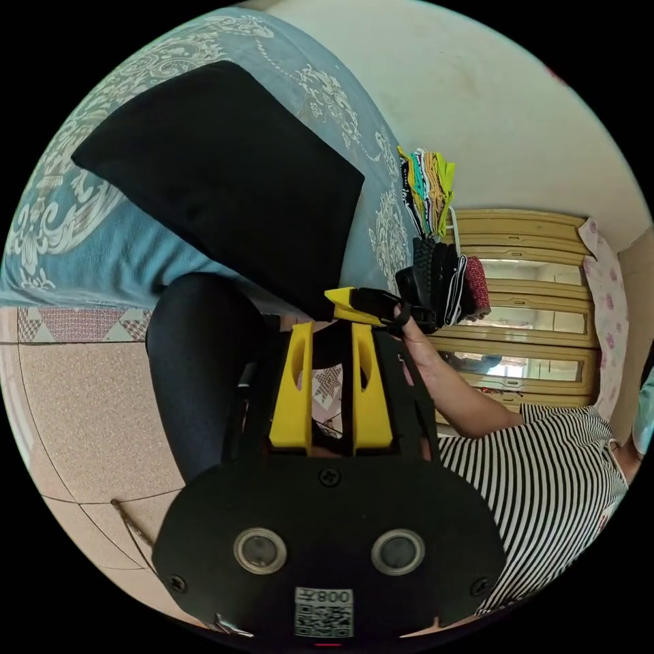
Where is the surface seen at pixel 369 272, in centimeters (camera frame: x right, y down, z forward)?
(10.7, -16.8, 50.3)

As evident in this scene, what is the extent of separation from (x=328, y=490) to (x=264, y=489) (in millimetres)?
18

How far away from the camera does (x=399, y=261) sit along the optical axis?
29.36 inches

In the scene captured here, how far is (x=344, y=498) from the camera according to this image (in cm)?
4.1

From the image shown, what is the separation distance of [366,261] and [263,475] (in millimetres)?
514

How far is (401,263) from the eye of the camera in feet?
2.534

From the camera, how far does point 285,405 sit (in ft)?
0.242

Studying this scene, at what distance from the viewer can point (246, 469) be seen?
4.7cm

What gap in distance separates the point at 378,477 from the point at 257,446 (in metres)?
0.043

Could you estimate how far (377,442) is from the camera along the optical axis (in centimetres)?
6.2

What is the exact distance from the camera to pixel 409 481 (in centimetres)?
4.4

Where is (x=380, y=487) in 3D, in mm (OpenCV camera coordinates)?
(14, 44, 44)

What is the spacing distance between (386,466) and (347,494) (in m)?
0.014

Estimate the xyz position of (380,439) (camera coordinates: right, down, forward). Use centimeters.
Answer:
(1.8, 3.9, 6.3)

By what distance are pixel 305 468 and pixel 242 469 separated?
0.020 meters

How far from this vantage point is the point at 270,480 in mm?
45

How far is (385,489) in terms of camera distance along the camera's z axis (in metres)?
0.043
